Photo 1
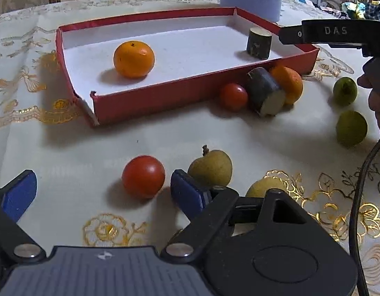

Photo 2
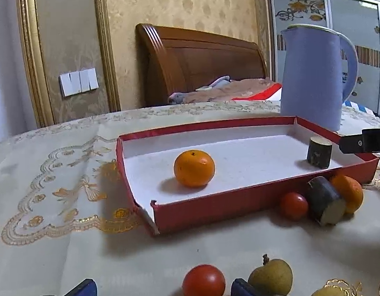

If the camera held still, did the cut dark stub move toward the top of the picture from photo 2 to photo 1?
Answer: yes
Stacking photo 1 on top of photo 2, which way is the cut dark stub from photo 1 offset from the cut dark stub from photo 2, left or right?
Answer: left
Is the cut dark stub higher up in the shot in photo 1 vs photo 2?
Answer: yes
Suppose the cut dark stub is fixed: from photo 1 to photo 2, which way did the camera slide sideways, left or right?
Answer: left
